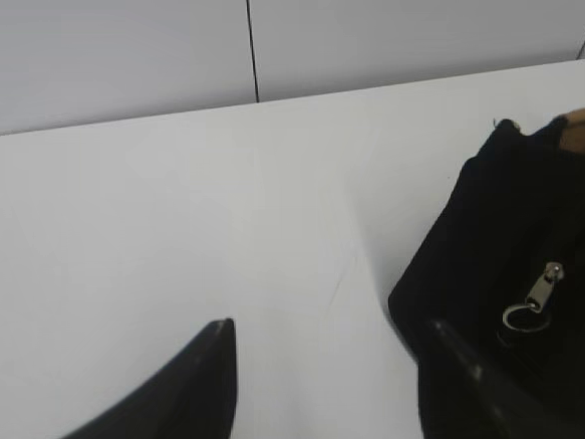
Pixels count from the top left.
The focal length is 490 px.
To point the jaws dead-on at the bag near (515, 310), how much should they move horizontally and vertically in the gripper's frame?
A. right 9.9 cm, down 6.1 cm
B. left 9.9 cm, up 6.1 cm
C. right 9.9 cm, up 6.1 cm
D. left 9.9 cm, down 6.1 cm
A.
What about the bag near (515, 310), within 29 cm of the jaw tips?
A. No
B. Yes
B.
